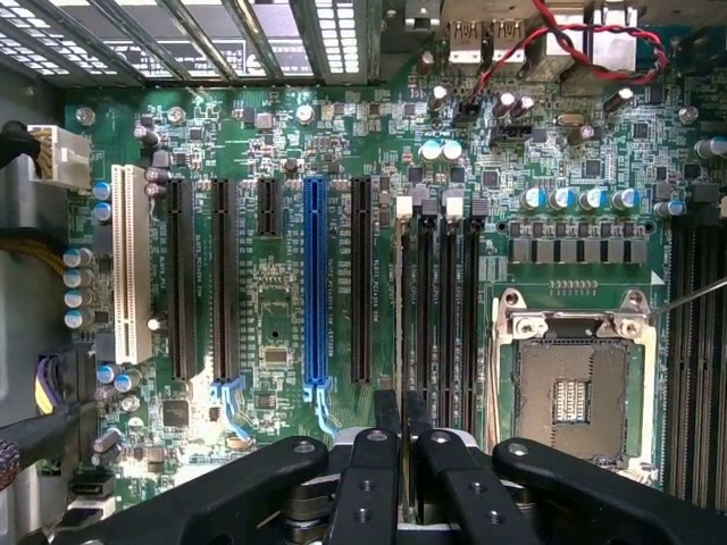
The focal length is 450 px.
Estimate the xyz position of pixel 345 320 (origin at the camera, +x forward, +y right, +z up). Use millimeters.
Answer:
(202, -7, -19)

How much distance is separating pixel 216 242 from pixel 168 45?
9.2cm

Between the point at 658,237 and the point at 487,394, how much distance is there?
10.4 centimetres

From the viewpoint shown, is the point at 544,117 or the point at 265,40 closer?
the point at 265,40

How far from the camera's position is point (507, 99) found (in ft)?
0.60

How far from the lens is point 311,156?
19.9cm

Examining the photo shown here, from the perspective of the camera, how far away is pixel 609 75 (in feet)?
0.56

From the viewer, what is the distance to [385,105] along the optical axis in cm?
19.7

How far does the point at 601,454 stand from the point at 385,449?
14.7cm

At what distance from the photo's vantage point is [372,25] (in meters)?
0.15

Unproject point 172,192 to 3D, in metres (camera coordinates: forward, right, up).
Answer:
(0.189, -0.081, 0.036)

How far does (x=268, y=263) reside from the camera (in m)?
0.20

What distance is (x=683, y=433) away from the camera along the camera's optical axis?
0.20 m

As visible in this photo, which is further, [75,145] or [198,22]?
[75,145]

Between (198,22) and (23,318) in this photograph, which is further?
(23,318)

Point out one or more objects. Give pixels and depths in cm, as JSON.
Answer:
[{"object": "processor socket", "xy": [573, 393], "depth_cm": 20.1}, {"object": "blue socket", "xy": [314, 285], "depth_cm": 19.5}]

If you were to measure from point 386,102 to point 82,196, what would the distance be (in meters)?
0.14

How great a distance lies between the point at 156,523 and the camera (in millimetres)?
74
